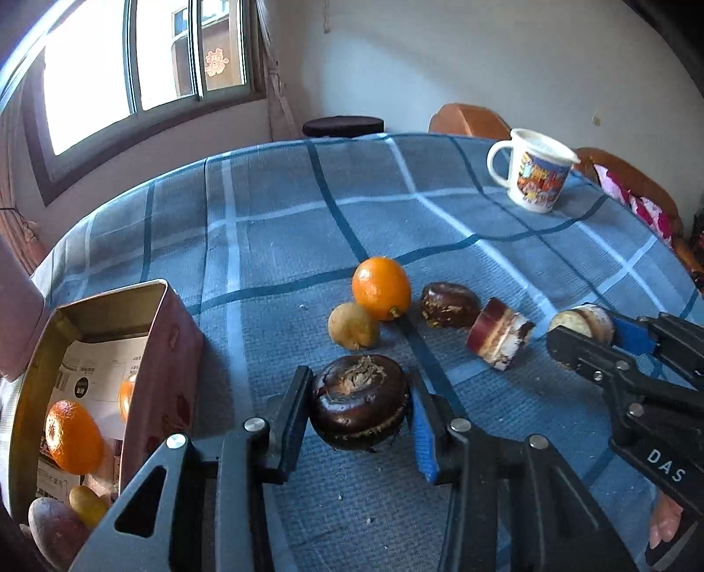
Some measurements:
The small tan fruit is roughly 1.2 inches across.
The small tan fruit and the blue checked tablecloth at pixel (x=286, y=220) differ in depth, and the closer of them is the small tan fruit.
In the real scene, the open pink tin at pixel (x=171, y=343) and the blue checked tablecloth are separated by 6.5 inches, point to point.
